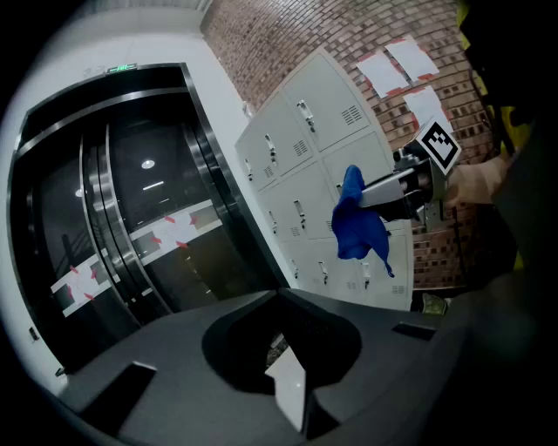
**Question:** In terms of distance to the camera, which is greater: point x=376, y=156 or point x=236, y=268?
**Answer:** point x=236, y=268

**Question:** What's the distance from my viewpoint to point x=298, y=125 in cm?
**Answer:** 55.2

**Question:** For my depth test, please say which of point x=371, y=149 and point x=205, y=199 is the farther object.
**Answer:** point x=205, y=199

**Question:** In the actual world, point x=163, y=173 is how far from point x=376, y=156 in cm?
**Answer:** 133.7

**Question:** How much distance separates the camera from point x=163, y=173 in cm?
**Answer:** 79.3

**Question:** Checking: how far is point x=286, y=170 from my camera right now in cm?
**Answer:** 72.7

